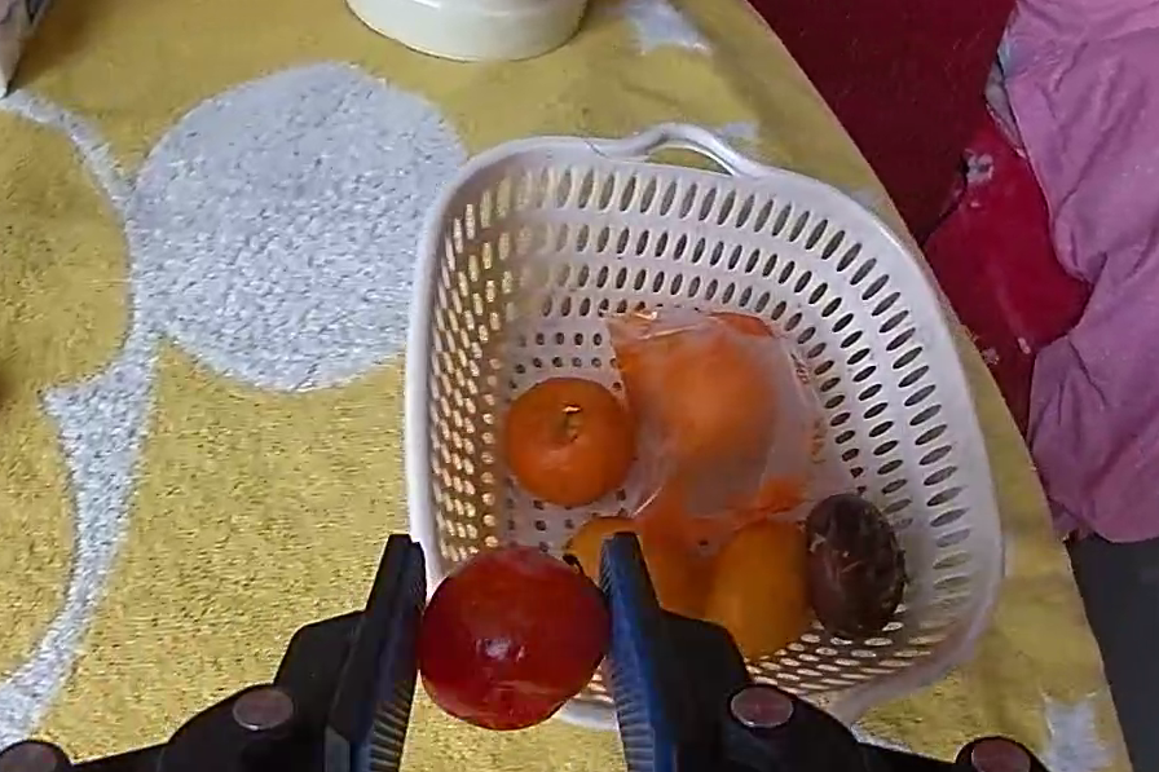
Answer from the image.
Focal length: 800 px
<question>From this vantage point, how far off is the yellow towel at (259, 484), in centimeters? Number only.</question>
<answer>23.2</answer>
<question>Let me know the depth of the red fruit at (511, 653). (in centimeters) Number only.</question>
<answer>10.3</answer>
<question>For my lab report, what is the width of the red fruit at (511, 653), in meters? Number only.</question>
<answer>0.026</answer>
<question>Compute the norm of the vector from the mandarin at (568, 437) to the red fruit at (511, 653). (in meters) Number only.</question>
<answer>0.124</answer>
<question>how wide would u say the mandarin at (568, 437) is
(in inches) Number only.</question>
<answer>1.6</answer>
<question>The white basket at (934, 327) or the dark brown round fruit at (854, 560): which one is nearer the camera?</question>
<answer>dark brown round fruit</answer>
